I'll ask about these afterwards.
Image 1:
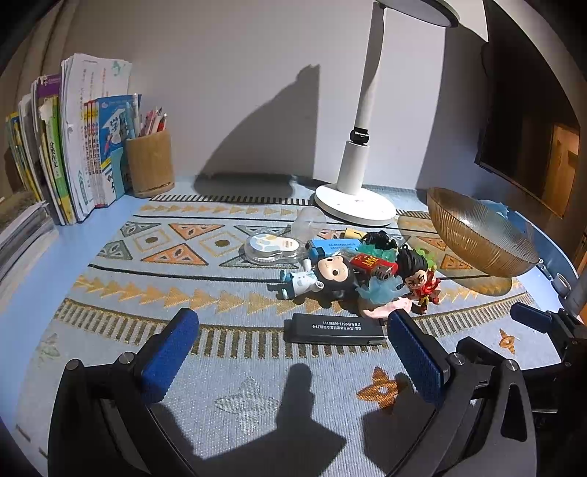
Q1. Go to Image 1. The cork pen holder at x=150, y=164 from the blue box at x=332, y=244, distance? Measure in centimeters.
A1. It comes to 34.6 cm.

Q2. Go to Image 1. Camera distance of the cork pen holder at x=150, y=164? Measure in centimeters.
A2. Its depth is about 33.5 cm.

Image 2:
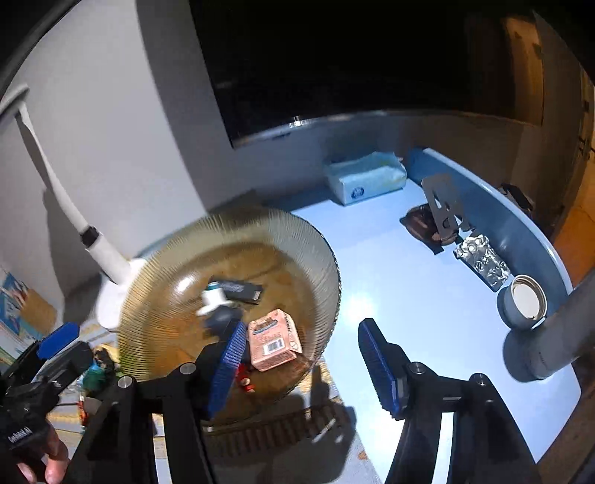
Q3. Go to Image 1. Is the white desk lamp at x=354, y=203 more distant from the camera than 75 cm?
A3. no

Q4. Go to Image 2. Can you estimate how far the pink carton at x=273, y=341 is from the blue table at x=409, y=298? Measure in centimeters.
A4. I get 17.2 cm.

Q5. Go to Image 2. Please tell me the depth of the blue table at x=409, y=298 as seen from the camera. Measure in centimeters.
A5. Depth: 26.1 cm.

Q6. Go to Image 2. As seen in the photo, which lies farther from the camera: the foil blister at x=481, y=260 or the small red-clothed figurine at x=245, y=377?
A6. The foil blister.

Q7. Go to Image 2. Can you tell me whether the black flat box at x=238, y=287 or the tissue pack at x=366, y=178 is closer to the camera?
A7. It's the black flat box.

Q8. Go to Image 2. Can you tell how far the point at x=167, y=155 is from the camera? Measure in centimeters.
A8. The camera is 30.8 cm from the point at x=167, y=155.

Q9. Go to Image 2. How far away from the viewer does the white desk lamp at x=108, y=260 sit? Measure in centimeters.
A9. 30.8 cm, roughly.

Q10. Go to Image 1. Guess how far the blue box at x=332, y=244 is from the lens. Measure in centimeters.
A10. Somewhere near 25.3 cm.

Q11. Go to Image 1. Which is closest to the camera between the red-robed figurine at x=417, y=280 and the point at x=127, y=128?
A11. I'd say the red-robed figurine at x=417, y=280.

